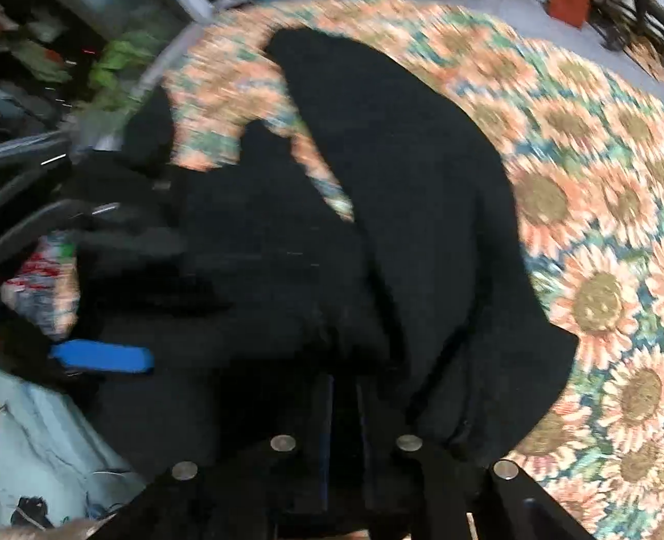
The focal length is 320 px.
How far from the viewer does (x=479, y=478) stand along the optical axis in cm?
6.5

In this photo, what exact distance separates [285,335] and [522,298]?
0.161 meters

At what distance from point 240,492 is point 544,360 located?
0.192 metres

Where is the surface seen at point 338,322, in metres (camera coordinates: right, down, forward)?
(0.004, 0.034, 0.203)

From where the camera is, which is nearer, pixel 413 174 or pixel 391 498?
pixel 391 498

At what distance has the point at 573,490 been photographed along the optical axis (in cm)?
13.0

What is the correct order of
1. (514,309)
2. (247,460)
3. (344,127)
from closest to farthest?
1. (247,460)
2. (514,309)
3. (344,127)

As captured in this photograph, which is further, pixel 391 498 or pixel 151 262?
pixel 151 262

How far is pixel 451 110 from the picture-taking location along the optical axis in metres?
0.236

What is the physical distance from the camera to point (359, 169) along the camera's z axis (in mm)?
239

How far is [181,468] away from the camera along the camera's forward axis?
64 millimetres

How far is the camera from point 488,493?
0.059 metres

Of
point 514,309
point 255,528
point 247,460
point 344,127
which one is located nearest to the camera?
point 255,528

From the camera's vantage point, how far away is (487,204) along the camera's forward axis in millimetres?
206

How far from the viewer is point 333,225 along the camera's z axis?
0.749 feet

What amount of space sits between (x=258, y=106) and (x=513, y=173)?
25.0cm

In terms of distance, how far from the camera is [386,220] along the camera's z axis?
218 millimetres

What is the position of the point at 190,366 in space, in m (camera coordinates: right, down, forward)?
(-0.104, 0.069, 0.208)

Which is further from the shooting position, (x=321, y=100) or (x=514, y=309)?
(x=321, y=100)

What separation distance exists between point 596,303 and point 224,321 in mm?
267

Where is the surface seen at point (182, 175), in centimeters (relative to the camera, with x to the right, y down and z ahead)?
(-14.7, -9.5, 28.1)

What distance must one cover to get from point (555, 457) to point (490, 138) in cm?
24.5

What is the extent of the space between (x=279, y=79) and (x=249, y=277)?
226 millimetres
